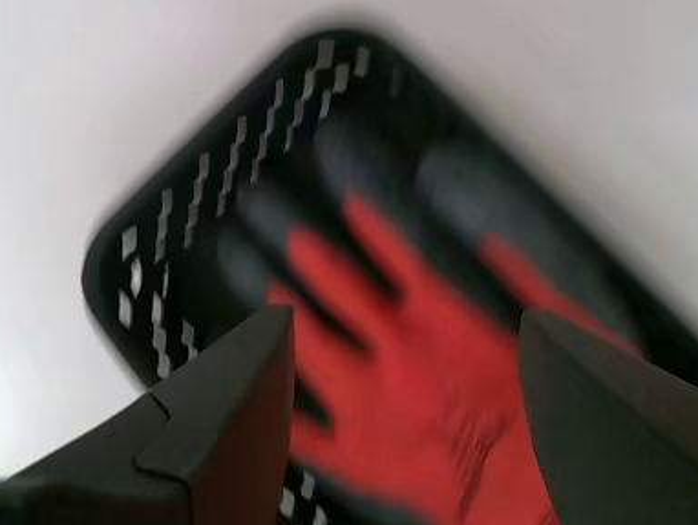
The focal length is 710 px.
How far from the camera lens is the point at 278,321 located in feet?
0.32

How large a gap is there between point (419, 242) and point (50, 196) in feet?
0.57

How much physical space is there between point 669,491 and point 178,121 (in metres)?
0.27

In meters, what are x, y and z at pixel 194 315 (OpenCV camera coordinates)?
(-0.058, 0.020, 0.269)

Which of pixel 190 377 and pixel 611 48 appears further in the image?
pixel 611 48

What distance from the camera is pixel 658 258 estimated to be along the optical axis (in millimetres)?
259

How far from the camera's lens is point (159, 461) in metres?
0.06

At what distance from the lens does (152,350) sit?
25.6cm

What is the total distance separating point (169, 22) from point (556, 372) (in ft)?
0.90

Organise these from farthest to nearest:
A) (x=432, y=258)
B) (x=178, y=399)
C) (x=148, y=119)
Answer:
(x=148, y=119), (x=432, y=258), (x=178, y=399)

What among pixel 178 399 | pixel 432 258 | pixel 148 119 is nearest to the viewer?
pixel 178 399

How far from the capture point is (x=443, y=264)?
250 mm

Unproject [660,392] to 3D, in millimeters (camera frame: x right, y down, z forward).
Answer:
(33, 14, 77)

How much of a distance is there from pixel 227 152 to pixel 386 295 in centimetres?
7.7

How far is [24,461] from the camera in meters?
0.30

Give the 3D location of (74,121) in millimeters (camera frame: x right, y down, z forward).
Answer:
(-125, -64, 317)

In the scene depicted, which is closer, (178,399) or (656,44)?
(178,399)

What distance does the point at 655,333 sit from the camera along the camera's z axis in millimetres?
235

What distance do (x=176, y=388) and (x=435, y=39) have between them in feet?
0.79

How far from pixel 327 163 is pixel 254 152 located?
0.090ft

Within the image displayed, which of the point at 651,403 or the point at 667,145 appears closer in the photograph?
the point at 651,403

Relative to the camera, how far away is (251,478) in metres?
0.08

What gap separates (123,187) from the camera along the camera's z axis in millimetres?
309
